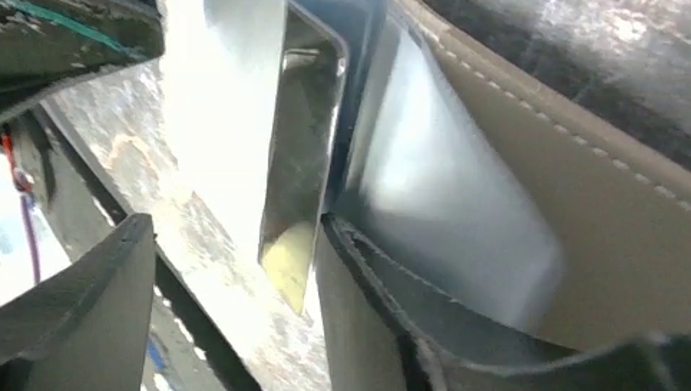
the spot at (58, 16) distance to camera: 5.0 inches
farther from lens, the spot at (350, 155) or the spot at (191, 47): The spot at (191, 47)
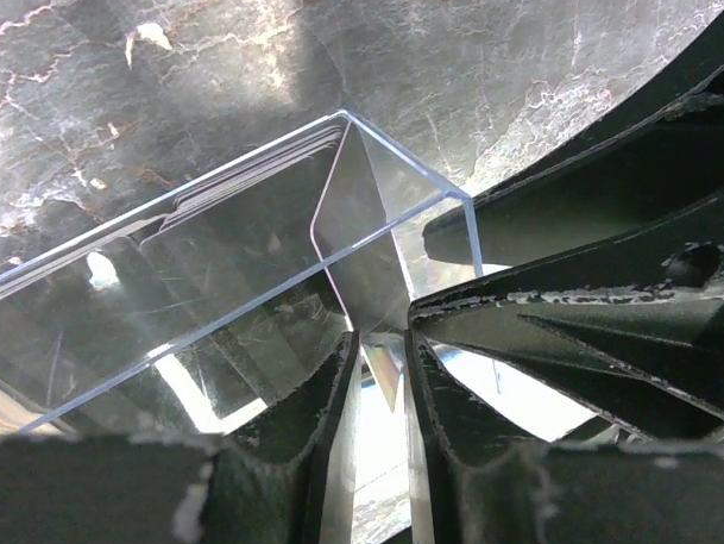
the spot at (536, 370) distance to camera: 5.4 inches
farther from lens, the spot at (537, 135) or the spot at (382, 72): The spot at (537, 135)
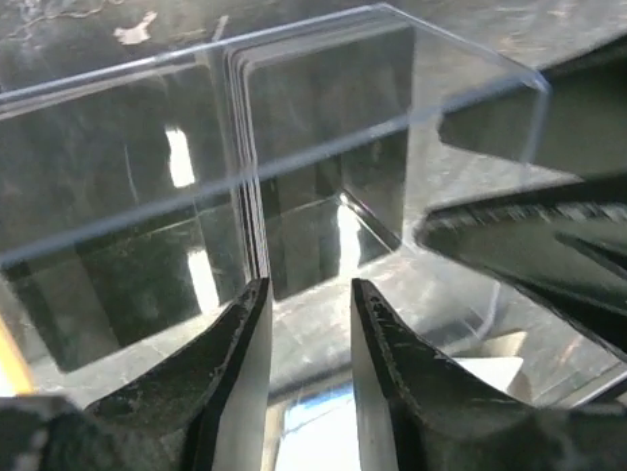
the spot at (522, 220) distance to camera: 5.3 inches
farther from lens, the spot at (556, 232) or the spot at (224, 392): The spot at (556, 232)
